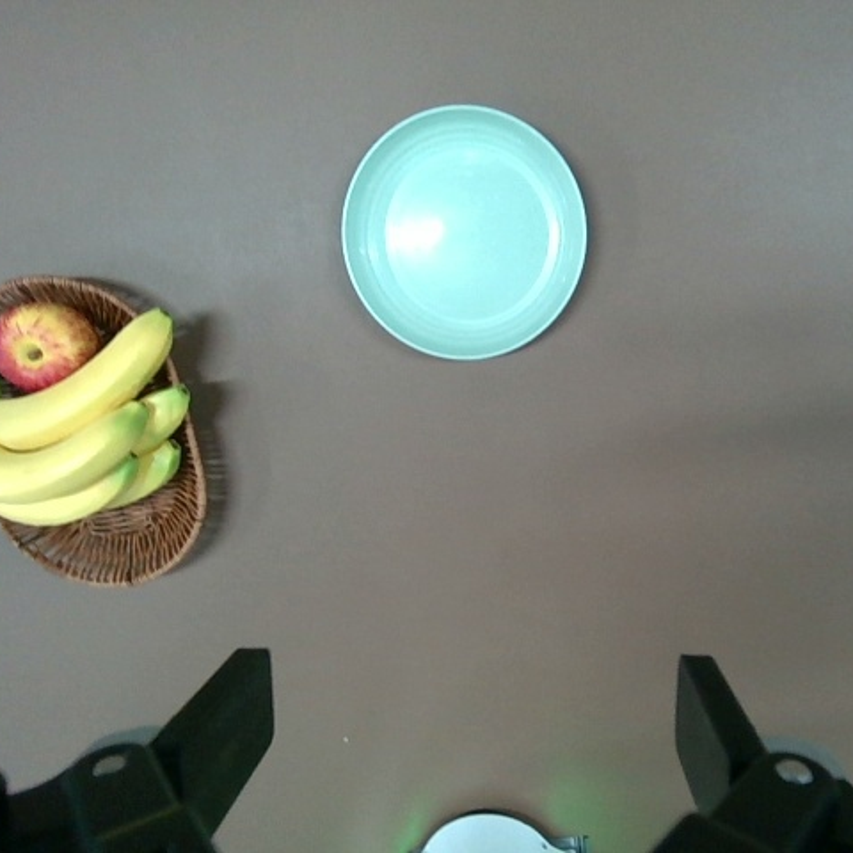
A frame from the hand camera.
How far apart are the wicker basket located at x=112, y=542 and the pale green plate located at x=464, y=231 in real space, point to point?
It comes to 0.437 metres.
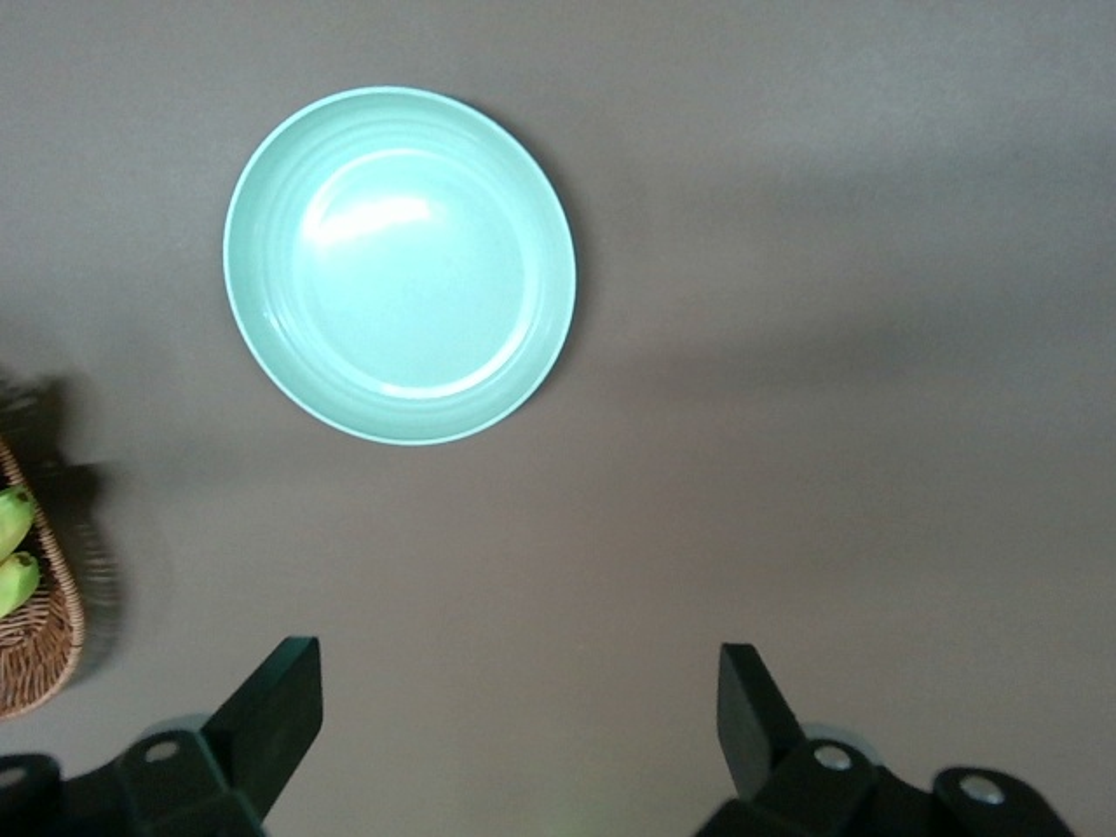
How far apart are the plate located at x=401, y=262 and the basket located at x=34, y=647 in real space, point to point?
It comes to 0.392 metres.
